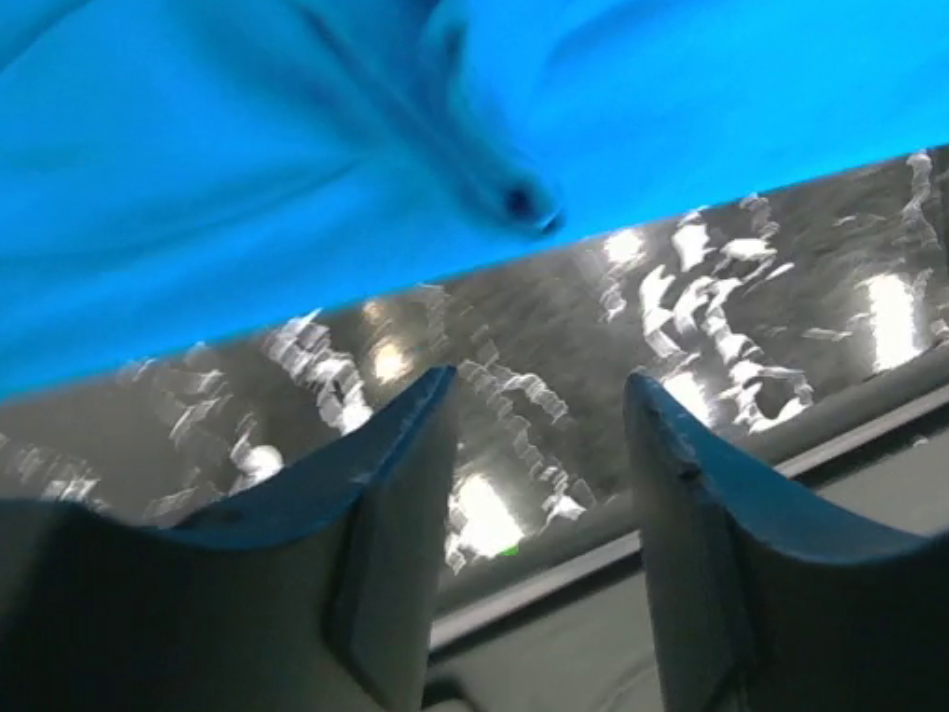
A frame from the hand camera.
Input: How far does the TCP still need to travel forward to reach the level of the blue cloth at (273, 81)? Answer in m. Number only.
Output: 0.074
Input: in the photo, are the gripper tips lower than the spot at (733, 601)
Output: no
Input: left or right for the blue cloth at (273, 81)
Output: left
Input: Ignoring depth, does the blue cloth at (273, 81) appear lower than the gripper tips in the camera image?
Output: no
